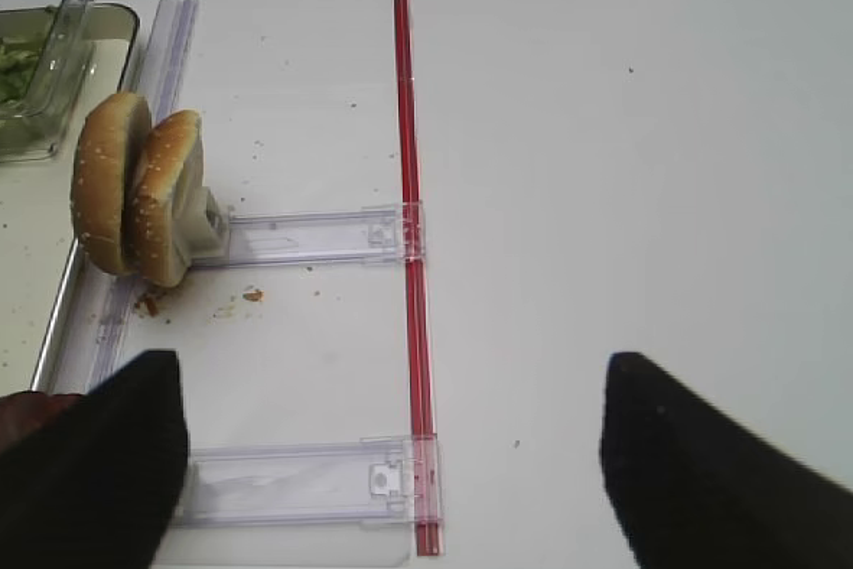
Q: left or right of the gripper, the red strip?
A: right
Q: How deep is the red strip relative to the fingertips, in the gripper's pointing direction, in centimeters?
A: approx. 21.7 cm
